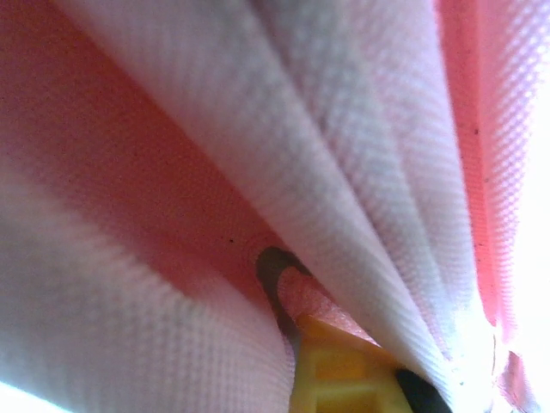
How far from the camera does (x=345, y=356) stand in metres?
0.069

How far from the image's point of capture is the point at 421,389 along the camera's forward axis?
5.8 centimetres

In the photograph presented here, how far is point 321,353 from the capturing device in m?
0.070

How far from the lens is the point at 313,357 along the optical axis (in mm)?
70
